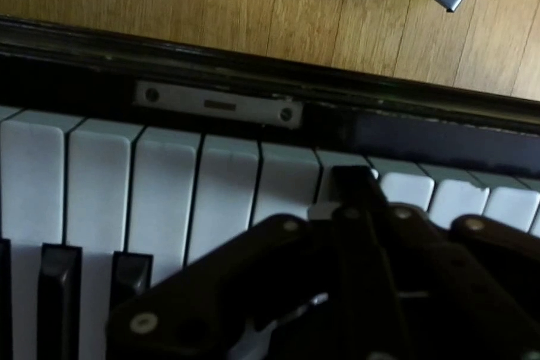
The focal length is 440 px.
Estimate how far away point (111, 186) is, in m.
0.164
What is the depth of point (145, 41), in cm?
21.1
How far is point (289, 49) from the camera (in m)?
0.883
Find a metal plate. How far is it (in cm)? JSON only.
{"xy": [219, 104], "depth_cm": 17.9}
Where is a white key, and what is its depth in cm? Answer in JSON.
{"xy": [342, 160], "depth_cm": 17.9}
